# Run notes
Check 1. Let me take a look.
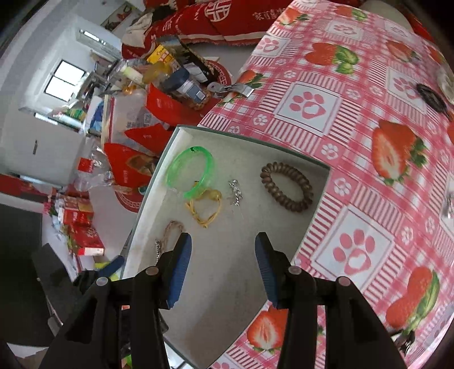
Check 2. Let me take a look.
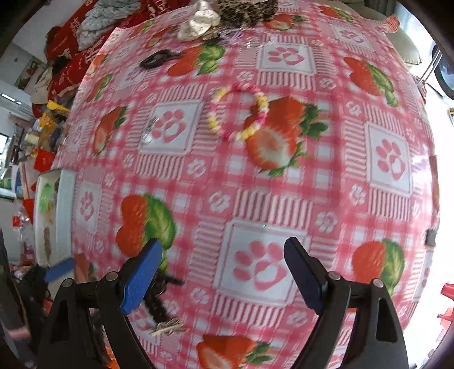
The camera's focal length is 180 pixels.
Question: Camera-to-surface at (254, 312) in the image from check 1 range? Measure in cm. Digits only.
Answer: 16

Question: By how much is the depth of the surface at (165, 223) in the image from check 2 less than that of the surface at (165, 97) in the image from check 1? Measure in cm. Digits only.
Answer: 27

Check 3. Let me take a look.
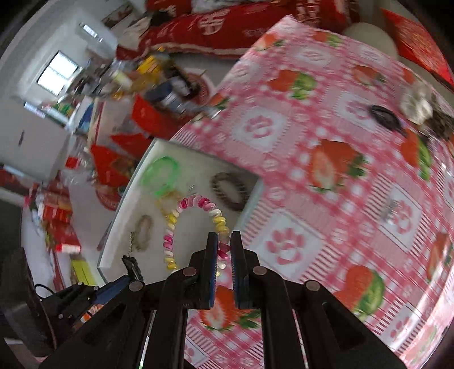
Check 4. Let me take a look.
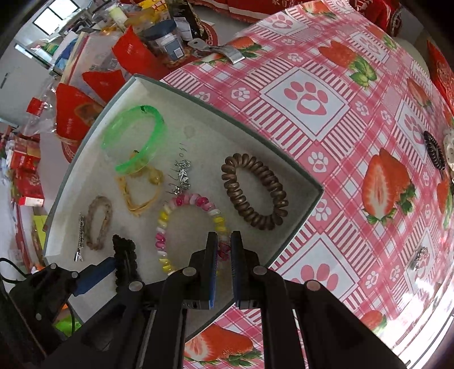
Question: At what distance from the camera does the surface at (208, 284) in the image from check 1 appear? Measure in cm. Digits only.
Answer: 20

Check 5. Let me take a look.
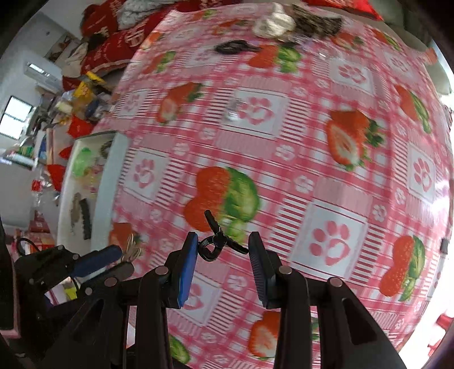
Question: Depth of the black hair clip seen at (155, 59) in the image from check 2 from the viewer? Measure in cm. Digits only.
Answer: 21

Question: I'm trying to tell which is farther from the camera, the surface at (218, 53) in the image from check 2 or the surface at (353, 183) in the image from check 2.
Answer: surface at (218, 53) in the image from check 2

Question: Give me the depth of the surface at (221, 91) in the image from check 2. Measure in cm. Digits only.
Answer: 17

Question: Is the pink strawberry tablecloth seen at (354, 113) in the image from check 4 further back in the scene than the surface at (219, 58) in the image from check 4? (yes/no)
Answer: No

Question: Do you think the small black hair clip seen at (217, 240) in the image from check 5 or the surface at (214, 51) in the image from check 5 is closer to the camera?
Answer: small black hair clip seen at (217, 240) in the image from check 5

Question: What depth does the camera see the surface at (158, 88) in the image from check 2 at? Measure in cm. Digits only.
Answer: 20

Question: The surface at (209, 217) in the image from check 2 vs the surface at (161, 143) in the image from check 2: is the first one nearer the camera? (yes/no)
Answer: Yes

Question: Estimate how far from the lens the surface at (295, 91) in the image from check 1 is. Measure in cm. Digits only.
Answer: 19

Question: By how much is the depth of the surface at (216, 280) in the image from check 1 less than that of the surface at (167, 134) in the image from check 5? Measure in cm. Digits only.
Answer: 4

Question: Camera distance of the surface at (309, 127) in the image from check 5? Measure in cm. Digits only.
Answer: 17

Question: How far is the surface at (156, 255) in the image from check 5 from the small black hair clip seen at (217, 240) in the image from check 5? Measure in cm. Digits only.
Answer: 13

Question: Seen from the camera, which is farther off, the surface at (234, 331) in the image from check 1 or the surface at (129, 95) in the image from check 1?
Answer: surface at (129, 95) in the image from check 1

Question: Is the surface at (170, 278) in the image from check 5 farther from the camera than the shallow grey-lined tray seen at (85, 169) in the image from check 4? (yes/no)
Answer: No

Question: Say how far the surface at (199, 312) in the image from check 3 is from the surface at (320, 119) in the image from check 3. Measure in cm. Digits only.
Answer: 34

